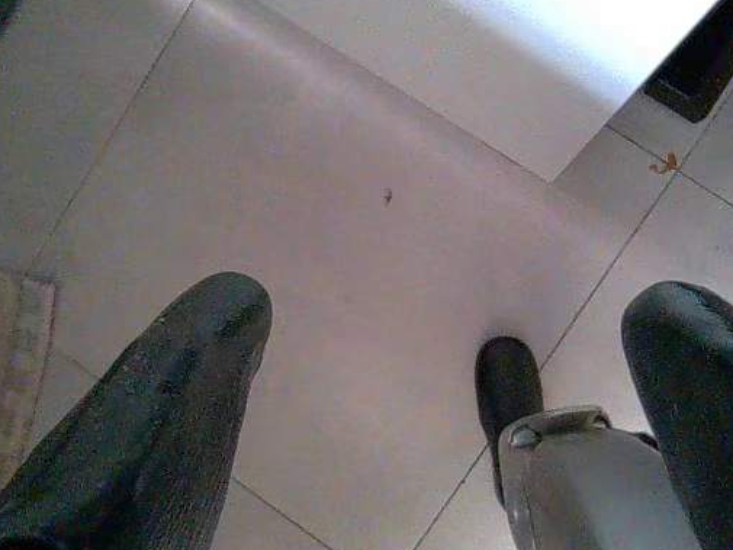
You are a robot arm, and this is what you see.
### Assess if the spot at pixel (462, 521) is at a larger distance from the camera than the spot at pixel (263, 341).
yes

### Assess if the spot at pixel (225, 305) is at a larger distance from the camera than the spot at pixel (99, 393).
yes

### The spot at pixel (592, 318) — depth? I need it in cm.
62.0

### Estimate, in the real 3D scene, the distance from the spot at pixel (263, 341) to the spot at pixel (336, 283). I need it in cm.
56.9

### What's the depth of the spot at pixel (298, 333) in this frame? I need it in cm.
67.9

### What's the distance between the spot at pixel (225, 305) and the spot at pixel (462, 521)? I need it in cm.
62.5

